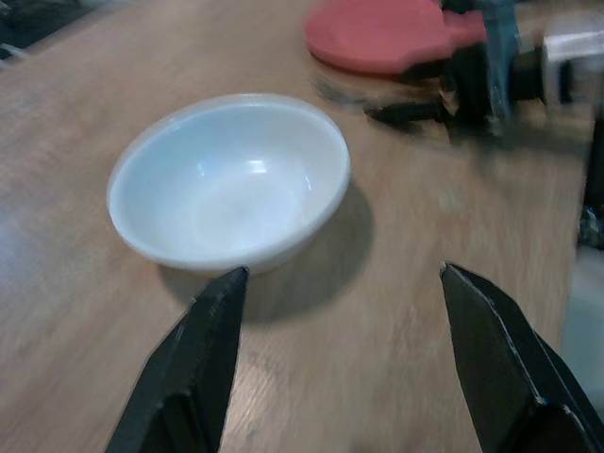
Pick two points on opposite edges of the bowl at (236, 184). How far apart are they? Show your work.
Real span ~ 15.3 cm
Edges: (109, 184), (347, 184)
Apparent span = 347 - 109 = 238 px
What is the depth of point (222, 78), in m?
0.418
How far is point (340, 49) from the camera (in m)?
0.416
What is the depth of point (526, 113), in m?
0.318
